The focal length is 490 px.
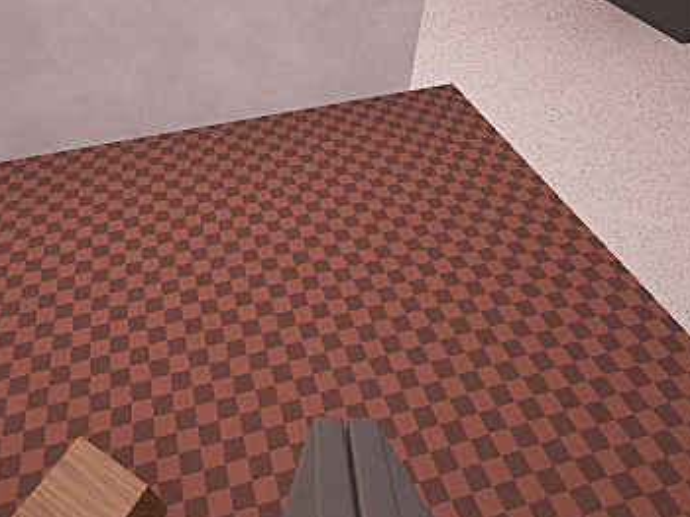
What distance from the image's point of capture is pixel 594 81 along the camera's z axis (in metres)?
1.848

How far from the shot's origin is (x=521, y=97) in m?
1.763

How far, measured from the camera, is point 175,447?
1.062ft

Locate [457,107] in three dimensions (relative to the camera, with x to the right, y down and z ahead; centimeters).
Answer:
(12.9, -18.4, 58.8)

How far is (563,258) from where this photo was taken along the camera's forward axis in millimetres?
448

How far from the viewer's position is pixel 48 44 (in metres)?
0.522

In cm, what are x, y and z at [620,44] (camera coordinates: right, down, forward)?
(109.3, -87.7, 203.9)

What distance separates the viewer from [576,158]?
1559mm

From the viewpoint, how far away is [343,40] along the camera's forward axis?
0.656 m

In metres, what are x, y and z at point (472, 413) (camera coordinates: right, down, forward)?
(0.083, 0.103, 0.355)

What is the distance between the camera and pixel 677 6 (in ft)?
6.636

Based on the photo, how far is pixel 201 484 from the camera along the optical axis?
1.023 feet
